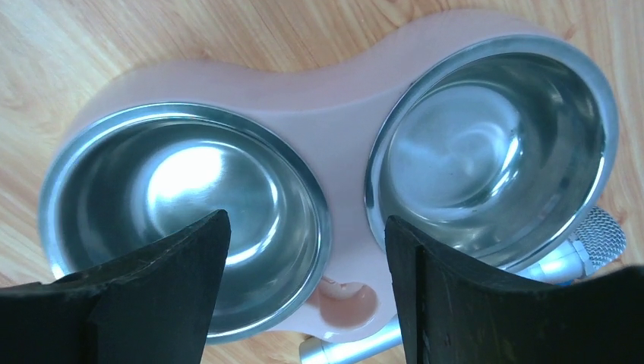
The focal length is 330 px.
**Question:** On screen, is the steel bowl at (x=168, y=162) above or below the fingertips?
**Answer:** The steel bowl at (x=168, y=162) appears above the fingertips in the image.

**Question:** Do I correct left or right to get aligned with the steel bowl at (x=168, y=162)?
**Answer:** I'm going with left.

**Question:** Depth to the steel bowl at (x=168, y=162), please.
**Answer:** Roughly 18.5 centimetres.

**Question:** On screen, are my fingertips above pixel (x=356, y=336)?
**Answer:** Yes.

